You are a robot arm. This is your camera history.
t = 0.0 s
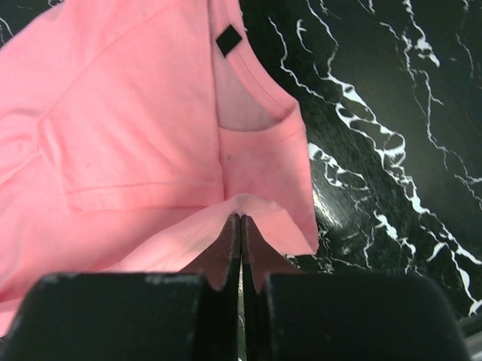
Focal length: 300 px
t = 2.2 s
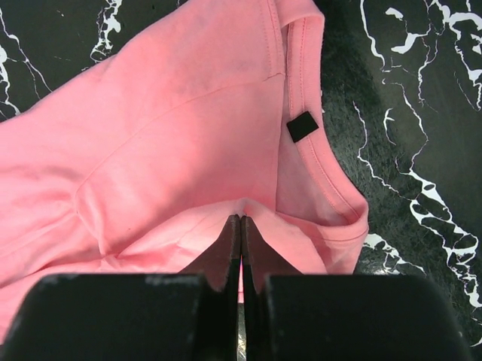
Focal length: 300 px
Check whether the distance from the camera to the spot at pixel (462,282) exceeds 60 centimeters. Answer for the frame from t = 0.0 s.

No.

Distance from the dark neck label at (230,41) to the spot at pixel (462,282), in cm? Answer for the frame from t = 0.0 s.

About 31.5 centimeters.

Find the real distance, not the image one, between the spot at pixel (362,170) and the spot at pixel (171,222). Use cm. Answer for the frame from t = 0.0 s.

About 18.8 centimeters.

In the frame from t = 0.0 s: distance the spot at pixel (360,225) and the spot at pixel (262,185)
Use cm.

About 10.2 centimeters.

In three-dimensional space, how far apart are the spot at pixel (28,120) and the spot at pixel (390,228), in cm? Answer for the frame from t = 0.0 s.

About 35.9 centimeters.

